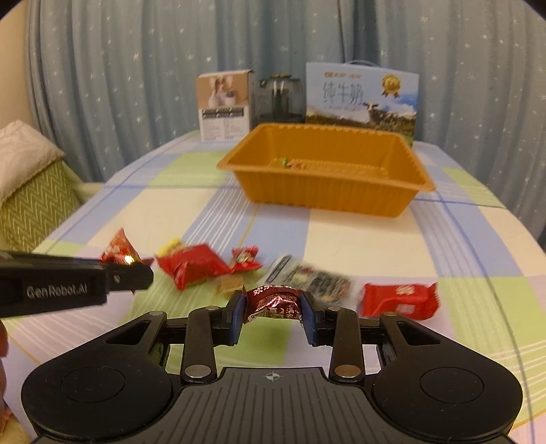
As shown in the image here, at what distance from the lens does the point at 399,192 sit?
10.87 inches

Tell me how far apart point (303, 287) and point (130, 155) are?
109.4cm

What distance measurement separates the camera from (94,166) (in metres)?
1.021

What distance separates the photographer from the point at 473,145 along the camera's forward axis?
0.639m

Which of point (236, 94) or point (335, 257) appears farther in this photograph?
point (236, 94)

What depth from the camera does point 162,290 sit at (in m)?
0.227

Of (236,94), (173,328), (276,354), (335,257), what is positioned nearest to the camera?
(173,328)

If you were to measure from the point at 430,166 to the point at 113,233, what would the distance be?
0.608 meters

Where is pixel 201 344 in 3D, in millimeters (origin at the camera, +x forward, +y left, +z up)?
(69, 21, -32)

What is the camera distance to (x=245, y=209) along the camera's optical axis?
0.344 metres

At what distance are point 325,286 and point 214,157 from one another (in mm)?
419

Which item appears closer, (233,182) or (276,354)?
(276,354)

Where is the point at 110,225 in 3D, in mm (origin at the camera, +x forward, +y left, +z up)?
(328, 243, 17)

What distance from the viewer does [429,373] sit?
0.050 meters

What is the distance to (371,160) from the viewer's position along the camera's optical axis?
1.412 feet

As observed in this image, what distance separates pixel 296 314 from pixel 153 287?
0.541ft

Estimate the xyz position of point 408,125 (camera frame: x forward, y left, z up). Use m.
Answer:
(0.516, -0.330, 0.271)

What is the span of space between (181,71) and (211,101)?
32.8cm

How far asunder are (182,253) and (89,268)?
0.129 metres

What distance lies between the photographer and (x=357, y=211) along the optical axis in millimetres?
321

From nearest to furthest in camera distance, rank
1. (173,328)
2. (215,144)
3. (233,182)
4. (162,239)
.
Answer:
(173,328), (162,239), (233,182), (215,144)

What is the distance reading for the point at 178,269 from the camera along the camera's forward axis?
8.27 inches

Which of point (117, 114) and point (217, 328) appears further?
point (117, 114)
